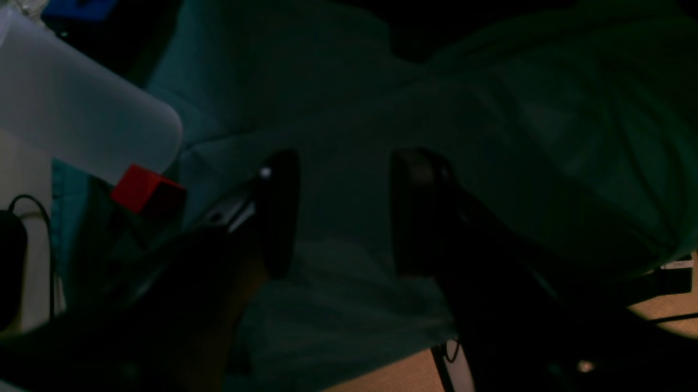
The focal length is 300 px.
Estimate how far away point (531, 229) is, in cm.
20.4
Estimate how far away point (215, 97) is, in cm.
26.7
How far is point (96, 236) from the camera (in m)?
0.24
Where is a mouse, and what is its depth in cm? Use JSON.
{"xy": [13, 232], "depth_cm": 24.2}
